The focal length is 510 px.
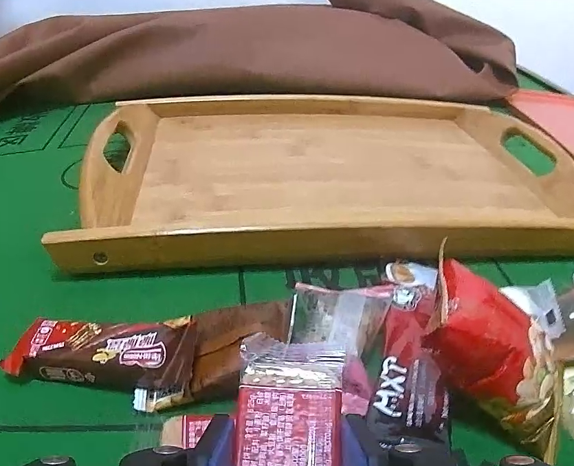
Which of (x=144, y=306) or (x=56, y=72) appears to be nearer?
(x=144, y=306)

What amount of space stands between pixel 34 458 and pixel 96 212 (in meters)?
0.148

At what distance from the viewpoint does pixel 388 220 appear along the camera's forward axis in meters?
0.282

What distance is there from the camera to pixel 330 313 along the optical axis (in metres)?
0.217

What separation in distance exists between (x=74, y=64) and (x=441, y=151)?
0.408 meters

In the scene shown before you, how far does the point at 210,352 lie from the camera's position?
208 millimetres

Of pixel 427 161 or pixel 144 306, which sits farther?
pixel 427 161

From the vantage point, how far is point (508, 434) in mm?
189

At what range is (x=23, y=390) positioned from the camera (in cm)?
20.1

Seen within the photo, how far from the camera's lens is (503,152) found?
1.406 ft

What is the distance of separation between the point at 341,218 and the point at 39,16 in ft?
3.372

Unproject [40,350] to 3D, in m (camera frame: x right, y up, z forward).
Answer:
(-0.109, -0.048, 0.202)

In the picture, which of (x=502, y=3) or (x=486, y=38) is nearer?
(x=486, y=38)

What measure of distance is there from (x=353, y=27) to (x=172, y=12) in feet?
0.798

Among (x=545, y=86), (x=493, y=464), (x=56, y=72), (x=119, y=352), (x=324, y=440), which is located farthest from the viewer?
(x=545, y=86)

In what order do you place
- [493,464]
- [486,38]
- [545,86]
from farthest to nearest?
[545,86] → [486,38] → [493,464]

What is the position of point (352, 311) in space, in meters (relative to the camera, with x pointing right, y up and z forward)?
(0.028, -0.033, 0.217)

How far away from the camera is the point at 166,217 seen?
1.030 feet

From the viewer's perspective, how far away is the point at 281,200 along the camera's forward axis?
1.108 ft

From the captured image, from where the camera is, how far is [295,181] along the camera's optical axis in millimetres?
365

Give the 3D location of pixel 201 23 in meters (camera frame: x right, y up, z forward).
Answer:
(-0.101, 0.255, 0.579)

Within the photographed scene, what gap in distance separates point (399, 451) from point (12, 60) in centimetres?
57.1

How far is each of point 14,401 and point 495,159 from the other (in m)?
0.411
